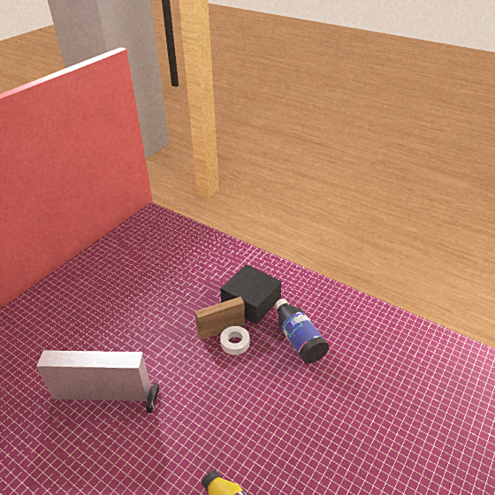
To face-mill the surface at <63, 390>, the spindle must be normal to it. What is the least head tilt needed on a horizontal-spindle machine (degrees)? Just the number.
0
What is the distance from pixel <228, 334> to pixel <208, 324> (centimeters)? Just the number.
4.8
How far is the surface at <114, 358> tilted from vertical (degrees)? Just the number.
90
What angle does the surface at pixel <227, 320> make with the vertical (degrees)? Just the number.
0
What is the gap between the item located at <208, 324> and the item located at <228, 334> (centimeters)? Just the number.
0.7
